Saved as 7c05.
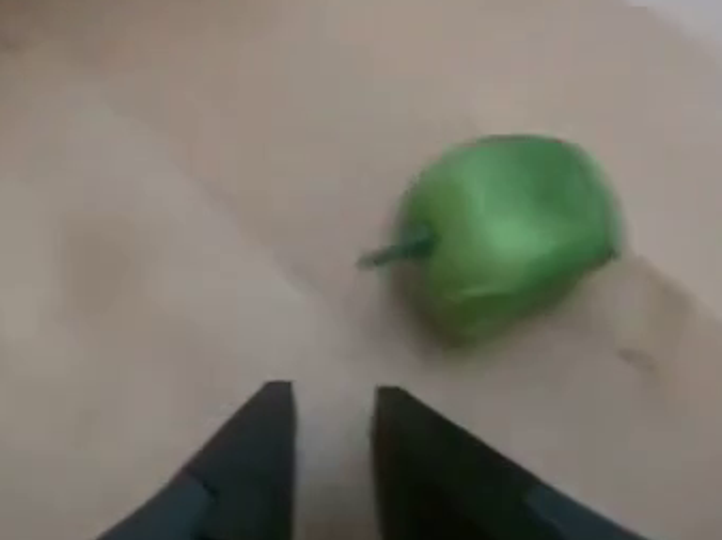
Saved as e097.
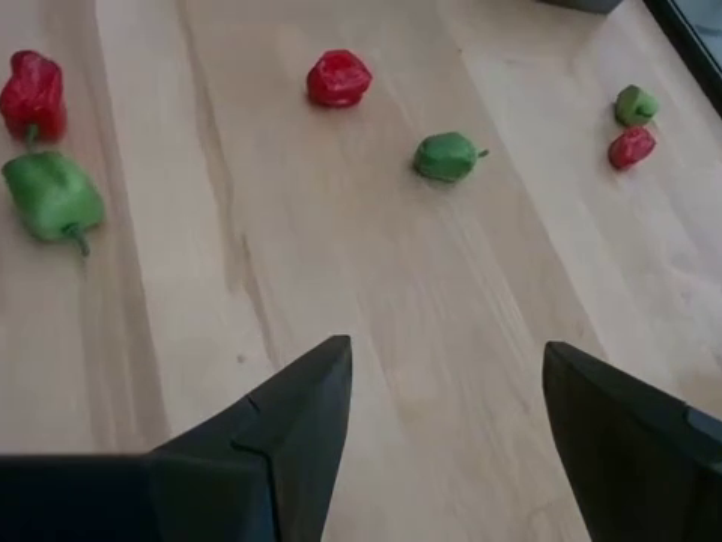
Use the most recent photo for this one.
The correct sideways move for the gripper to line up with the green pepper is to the left.
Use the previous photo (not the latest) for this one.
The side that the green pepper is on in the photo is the right.
